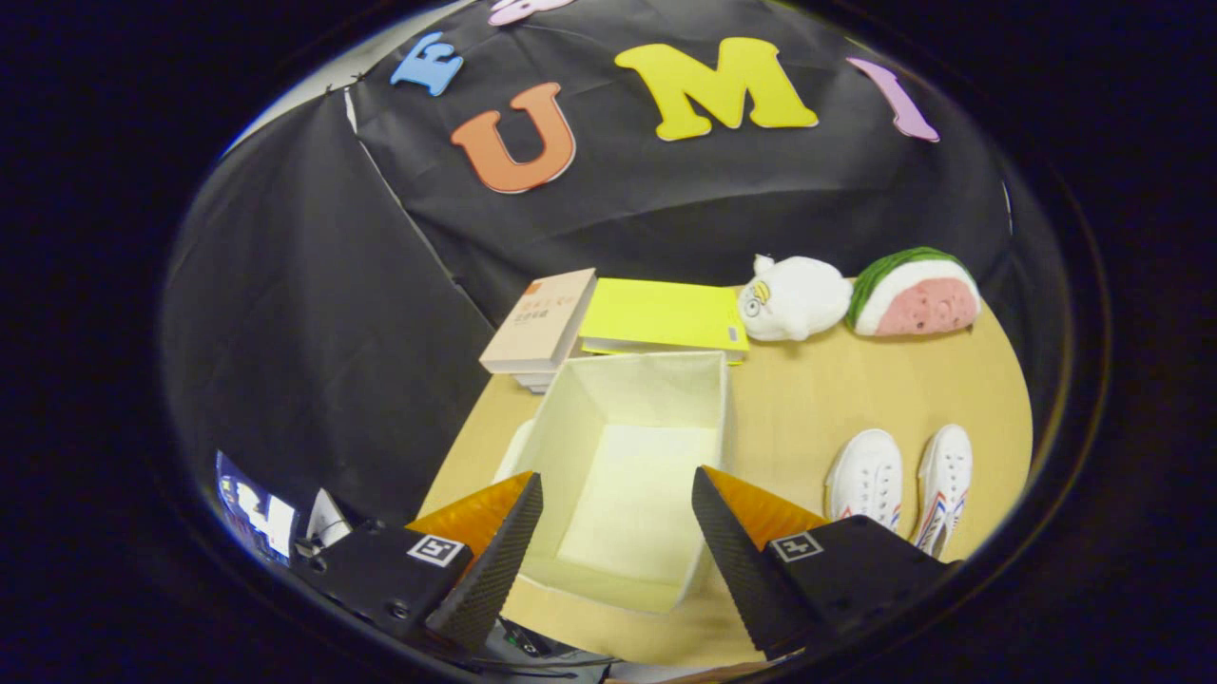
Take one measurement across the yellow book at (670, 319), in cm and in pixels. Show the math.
Actual span ≈ 25.7 cm
Opposite edges: (587, 313), (742, 326)
Span in pixels = √((742 − 587)² + (326 − 313)²) = 156 px
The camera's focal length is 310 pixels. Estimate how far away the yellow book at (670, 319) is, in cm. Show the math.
Depth = focal length × actual span ÷ span in pixels = 310 × 25.7 ÷ 156 = 51.1 cm
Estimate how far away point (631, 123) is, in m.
0.449
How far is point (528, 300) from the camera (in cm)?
61.1
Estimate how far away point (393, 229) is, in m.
0.630
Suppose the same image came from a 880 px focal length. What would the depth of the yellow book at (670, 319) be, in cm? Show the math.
Depth = focal length × actual span ÷ span in pixels = 880 × 25.7 ÷ 156 = 145.0 cm
